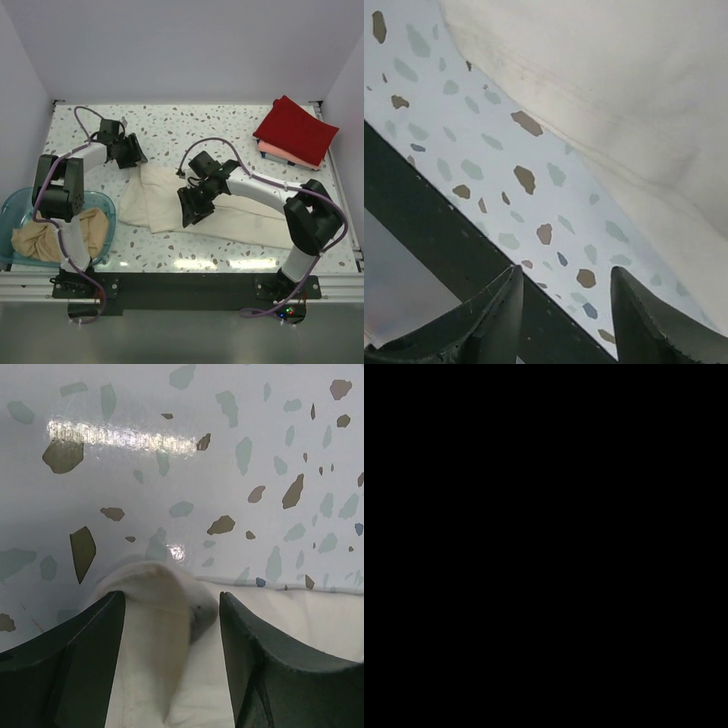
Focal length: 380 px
To be level with the cream shirt seen at 686,97, the gripper must still advance 5 centimetres.
The lateral offset of the cream shirt seen at 686,97 from the gripper fingertips is 5 centimetres right.
Distance from the fingertips to the dark rail seen at 399,222: 26 centimetres.
